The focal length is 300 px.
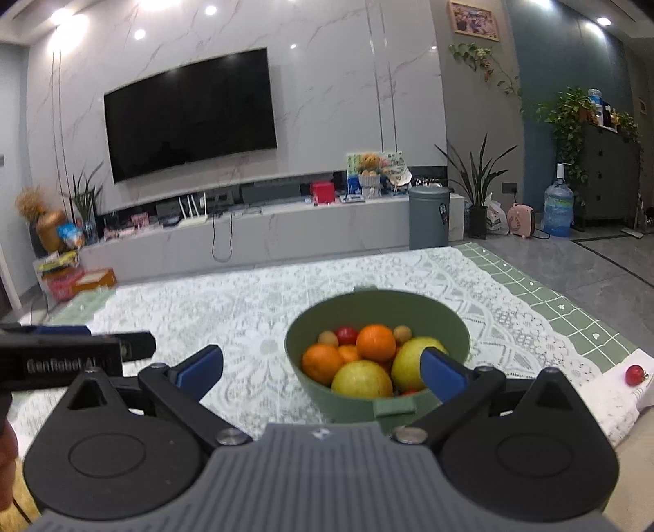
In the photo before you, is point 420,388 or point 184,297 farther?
point 184,297

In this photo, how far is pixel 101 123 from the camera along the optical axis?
1.63 metres

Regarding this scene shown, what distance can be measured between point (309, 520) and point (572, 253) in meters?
2.35

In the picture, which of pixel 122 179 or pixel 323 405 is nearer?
pixel 323 405

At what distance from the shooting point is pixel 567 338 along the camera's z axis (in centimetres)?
35.8

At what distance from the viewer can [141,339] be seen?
0.17 meters

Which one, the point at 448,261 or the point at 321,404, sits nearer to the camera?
the point at 321,404

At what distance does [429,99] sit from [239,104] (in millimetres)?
1304

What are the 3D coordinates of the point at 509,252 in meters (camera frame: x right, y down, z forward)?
(1.216, -0.148, 1.723)

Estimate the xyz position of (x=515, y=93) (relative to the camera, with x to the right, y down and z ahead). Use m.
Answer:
(1.551, -1.457, 1.774)

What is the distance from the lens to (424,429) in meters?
0.06

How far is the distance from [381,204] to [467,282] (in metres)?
1.36

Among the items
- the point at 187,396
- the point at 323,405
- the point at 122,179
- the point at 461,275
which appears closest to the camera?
the point at 187,396

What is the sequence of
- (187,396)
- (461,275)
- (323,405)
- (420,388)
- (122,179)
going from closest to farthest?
(187,396)
(323,405)
(420,388)
(461,275)
(122,179)

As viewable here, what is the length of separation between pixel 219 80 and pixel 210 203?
0.85 m

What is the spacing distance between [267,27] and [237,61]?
1.145 ft

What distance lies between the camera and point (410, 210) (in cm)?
176.1

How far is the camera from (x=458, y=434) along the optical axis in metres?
0.06

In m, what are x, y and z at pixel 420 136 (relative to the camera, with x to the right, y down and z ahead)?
(0.696, -0.982, 1.928)

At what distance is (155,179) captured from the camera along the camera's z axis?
1.89m

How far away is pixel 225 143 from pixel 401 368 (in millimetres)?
1881

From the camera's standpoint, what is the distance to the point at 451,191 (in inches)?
80.29

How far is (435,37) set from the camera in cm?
163.4
